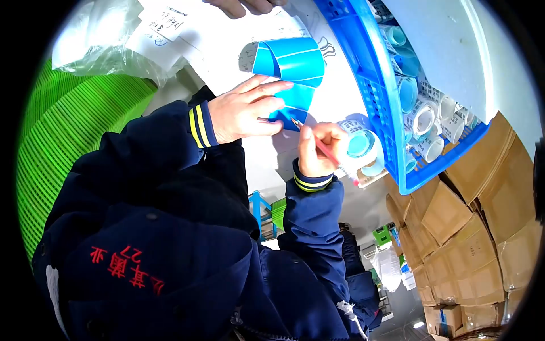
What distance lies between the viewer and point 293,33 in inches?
6.80

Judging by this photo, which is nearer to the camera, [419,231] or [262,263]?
[262,263]

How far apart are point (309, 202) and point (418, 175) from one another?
262 mm

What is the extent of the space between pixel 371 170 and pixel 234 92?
0.328 metres

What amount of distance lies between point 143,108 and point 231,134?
3.076ft

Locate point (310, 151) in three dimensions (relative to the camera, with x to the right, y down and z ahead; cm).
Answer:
(3.7, -4.1, 23.3)

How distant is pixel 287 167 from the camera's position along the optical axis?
0.340 m

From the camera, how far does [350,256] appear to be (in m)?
1.590

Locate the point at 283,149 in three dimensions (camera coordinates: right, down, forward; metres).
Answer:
(0.000, -0.058, 0.314)

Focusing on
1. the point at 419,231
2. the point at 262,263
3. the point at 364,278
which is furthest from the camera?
the point at 364,278

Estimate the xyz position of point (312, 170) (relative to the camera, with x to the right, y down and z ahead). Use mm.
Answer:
(44, -17, 255)

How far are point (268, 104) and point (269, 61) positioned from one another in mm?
57

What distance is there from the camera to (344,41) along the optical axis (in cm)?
17.9

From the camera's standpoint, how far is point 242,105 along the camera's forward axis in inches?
8.20

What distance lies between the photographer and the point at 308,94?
0.814 ft

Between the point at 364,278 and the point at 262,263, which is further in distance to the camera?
the point at 364,278

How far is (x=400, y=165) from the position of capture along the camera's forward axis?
24.1cm

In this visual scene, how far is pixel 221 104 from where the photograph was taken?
0.211 meters

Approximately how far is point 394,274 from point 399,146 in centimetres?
335.6

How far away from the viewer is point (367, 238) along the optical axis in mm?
2488

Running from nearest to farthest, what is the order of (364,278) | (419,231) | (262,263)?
(262,263), (419,231), (364,278)

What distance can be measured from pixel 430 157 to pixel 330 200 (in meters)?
0.258
